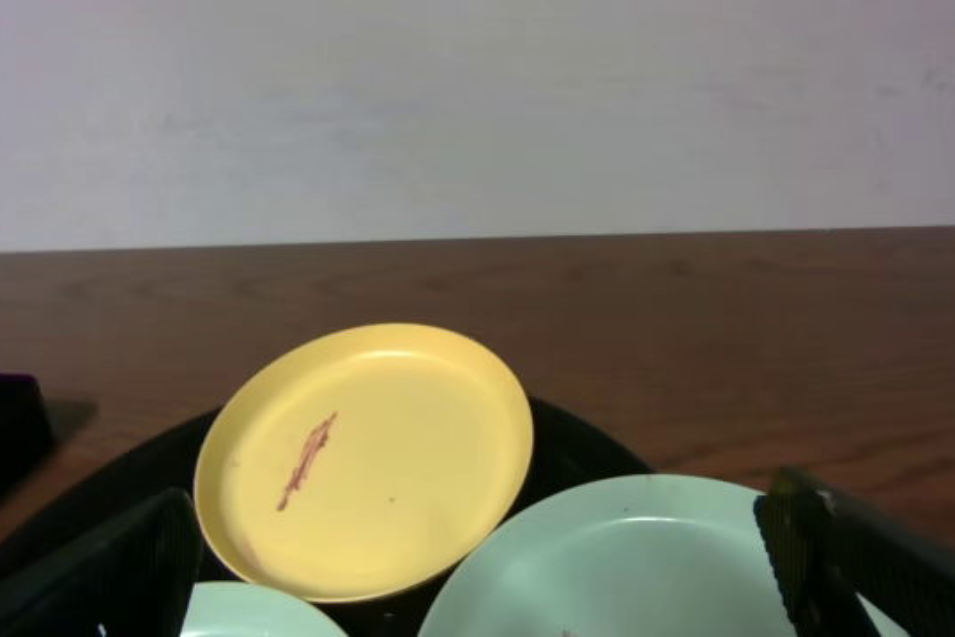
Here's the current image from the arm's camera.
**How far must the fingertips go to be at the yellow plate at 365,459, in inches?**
10.0 in away.

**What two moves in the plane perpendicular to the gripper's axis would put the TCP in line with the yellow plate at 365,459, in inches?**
Go 2.3 in to the left and 5.7 in down.

